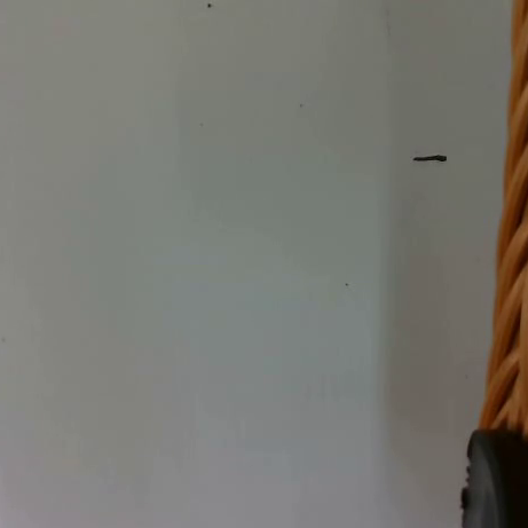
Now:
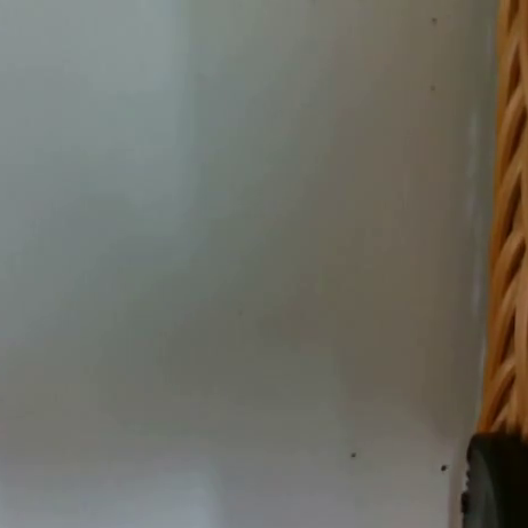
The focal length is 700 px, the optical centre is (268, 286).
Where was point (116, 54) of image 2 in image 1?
out of view
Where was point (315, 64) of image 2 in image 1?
out of view
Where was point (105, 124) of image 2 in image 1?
out of view
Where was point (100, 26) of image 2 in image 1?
out of view
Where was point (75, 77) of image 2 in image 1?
out of view
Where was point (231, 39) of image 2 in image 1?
out of view
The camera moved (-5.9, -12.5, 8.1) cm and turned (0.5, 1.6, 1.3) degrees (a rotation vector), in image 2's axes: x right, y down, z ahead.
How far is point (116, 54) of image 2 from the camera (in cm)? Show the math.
In image 1: out of view, so can't triangulate
Depth ≈ 10.4 cm
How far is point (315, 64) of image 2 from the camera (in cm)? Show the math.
In image 1: out of view, so can't triangulate
Depth ≈ 11.6 cm
